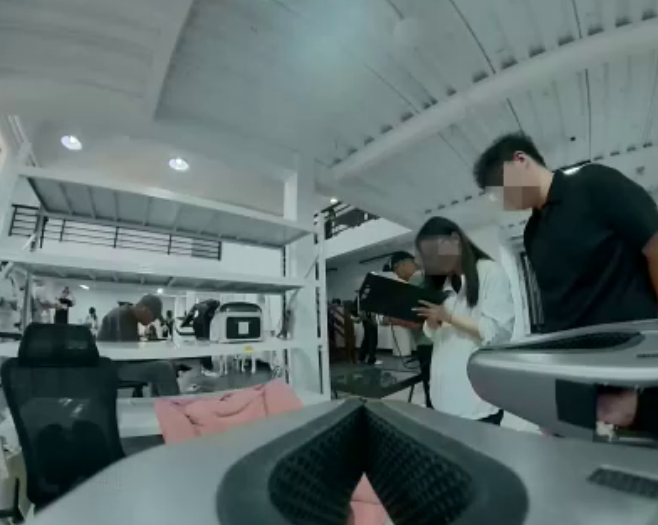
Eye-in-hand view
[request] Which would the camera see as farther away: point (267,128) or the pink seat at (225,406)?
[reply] Point (267,128)
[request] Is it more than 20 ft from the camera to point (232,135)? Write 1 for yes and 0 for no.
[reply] 0
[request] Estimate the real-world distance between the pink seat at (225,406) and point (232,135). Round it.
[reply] 8 ft
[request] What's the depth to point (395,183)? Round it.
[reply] 12 ft
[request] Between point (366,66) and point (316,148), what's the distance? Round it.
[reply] 4 ft
